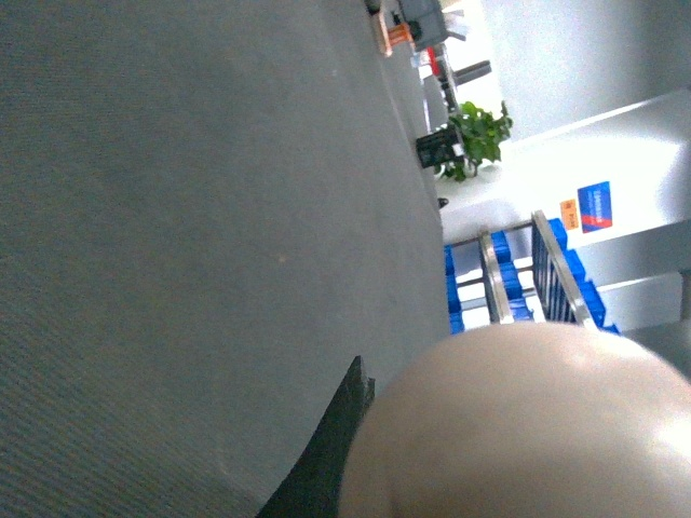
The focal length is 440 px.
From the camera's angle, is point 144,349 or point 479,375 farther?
point 144,349

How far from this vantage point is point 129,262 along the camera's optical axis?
19.9 centimetres

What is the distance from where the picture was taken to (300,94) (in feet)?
1.565

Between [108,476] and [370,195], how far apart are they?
0.554 m

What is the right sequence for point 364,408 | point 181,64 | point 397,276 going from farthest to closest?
point 397,276
point 181,64
point 364,408

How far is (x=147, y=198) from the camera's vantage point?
220mm

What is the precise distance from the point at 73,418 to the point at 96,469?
0.073 feet

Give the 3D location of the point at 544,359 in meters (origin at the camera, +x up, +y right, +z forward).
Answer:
(-0.015, 0.032, 0.072)

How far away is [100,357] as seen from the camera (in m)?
0.174

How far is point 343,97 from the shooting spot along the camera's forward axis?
25.58 inches

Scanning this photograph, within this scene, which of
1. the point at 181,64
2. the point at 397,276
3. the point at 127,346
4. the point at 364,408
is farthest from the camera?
the point at 397,276

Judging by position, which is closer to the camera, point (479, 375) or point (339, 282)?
point (479, 375)

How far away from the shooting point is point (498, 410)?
6.7cm

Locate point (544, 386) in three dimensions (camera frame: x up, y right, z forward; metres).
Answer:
(-0.018, 0.030, 0.068)

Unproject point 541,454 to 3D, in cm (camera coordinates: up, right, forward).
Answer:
(-2.6, 2.6, 6.0)

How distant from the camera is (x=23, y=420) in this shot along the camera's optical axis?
143 millimetres

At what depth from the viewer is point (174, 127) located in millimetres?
254

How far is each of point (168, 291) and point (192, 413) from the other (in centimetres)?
6.2

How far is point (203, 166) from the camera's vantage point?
272 mm

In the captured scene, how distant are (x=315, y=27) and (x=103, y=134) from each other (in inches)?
19.31

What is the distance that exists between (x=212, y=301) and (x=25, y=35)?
0.476 feet

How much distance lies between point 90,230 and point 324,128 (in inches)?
15.17

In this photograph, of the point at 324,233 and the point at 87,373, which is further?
the point at 324,233
